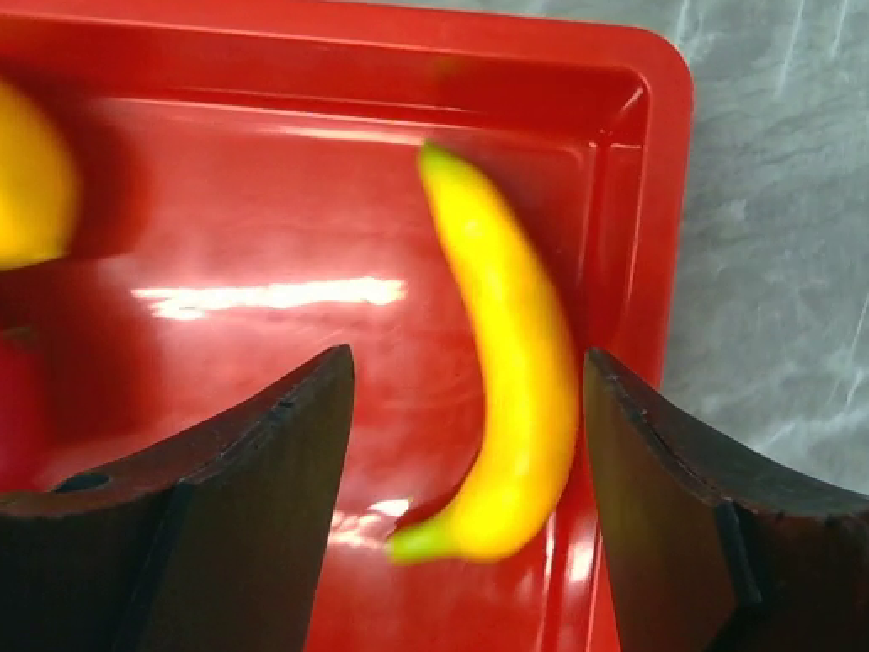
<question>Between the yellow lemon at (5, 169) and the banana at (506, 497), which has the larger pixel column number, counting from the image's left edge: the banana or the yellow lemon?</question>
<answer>The banana.</answer>
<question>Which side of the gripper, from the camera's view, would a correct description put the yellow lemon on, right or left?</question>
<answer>Left.</answer>
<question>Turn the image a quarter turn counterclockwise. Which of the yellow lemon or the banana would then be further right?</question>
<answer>The banana.</answer>
